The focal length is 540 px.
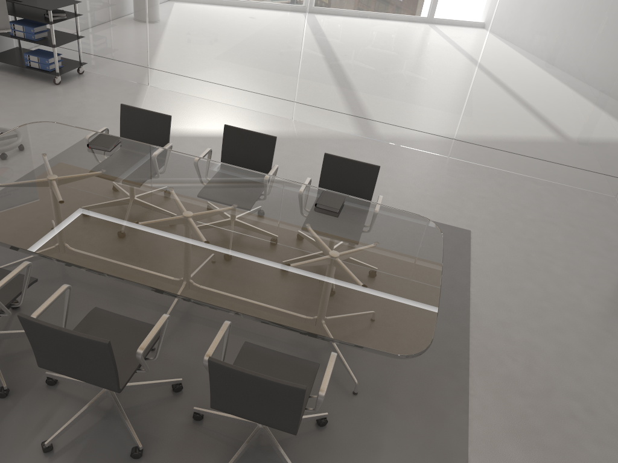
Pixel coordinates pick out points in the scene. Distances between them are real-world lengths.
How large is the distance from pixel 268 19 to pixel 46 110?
257 centimetres

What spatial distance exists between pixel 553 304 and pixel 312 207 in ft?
6.97

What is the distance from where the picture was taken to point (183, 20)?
6104 mm

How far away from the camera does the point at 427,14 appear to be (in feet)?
17.8

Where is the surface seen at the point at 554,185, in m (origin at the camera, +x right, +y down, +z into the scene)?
(2.72, -0.51, 5.93)

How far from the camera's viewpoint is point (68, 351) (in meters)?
2.31

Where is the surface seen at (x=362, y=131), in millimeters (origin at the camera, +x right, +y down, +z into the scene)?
(624, -1166, 6249)

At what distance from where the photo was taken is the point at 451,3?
5.31 metres

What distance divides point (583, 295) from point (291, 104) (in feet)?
12.2

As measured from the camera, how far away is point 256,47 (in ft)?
19.8

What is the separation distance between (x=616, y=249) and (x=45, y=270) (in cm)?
484

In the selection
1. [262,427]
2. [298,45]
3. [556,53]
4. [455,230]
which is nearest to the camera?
[262,427]

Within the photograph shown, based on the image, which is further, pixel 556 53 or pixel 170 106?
pixel 170 106

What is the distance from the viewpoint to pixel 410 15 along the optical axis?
5466 millimetres

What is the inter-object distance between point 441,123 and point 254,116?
7.09 ft

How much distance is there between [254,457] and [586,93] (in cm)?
483

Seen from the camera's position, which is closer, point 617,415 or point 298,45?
point 617,415

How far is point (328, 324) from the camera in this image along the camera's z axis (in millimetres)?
2565

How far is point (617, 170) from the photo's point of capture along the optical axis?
5.74m

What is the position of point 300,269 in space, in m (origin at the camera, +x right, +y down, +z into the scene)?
(-0.04, 0.20, 2.89)

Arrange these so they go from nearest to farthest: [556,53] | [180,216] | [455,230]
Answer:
1. [180,216]
2. [455,230]
3. [556,53]

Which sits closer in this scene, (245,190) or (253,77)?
(245,190)

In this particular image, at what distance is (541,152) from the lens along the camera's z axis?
230 inches
